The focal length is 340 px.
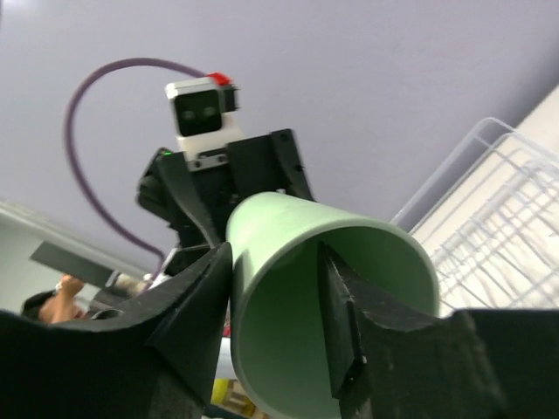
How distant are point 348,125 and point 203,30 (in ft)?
1.000

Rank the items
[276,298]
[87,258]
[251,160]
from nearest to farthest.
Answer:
1. [276,298]
2. [251,160]
3. [87,258]

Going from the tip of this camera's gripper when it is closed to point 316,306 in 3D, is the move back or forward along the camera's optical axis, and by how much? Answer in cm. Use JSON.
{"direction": "forward", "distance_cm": 2.4}

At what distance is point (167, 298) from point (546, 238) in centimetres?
52.2

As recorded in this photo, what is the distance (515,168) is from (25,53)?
86.5 centimetres

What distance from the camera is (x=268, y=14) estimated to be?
1.833 ft

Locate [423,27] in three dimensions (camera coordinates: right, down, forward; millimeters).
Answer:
(224, -295, 557)

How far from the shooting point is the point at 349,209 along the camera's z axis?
2.425 feet

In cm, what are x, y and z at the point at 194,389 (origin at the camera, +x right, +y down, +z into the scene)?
(-2.5, 5.0, 9.4)

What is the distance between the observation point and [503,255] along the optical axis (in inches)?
19.45

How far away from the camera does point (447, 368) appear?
0.038 m

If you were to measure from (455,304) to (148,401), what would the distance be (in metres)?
0.560

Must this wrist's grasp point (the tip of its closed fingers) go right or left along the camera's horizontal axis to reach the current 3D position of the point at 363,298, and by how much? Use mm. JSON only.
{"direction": "right", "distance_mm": 24}

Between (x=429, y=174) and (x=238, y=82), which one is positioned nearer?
(x=238, y=82)

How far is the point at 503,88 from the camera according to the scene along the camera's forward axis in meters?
0.600

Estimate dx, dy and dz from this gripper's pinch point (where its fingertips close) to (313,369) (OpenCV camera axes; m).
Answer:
(0.016, 0.049, -0.008)

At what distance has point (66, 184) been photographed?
29.15 inches

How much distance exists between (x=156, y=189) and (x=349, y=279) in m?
0.297

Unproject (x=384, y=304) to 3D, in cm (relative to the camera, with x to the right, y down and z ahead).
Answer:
(2.3, 2.3, 8.1)

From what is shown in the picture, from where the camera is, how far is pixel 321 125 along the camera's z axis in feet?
2.129

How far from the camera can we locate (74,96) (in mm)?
640

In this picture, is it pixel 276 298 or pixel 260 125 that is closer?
pixel 276 298

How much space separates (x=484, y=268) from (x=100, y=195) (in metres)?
0.756

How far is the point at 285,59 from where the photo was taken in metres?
0.593

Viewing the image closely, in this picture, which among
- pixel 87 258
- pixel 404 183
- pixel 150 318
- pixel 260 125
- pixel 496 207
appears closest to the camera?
pixel 150 318

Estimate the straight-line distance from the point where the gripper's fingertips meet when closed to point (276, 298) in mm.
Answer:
41
